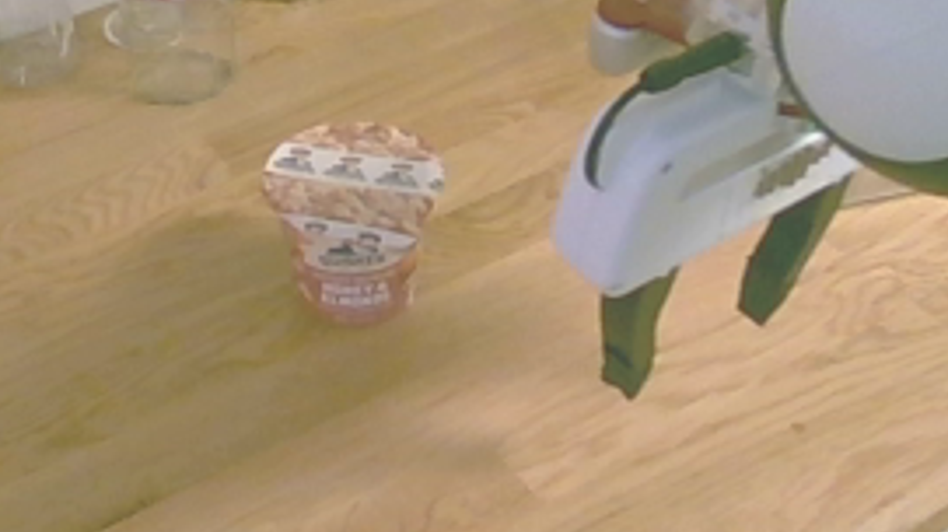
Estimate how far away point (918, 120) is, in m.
0.357
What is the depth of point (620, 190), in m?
0.501
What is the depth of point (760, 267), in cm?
64.8
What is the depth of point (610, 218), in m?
0.508
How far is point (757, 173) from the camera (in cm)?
54.1
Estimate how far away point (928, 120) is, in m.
0.355
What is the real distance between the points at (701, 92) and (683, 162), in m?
0.028
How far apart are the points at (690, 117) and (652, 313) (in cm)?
11.2
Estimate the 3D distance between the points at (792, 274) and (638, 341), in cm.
9.8
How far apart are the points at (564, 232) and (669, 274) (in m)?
0.063
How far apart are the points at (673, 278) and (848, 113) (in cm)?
20.6
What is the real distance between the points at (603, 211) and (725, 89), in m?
0.064
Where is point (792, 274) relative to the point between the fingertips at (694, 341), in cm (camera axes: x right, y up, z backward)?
4.3, 3.2, 0.7
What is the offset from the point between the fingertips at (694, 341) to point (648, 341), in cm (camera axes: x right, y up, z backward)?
-3.5, 0.7, 5.3
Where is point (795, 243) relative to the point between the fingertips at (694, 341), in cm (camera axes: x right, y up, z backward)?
4.0, 4.7, 2.0
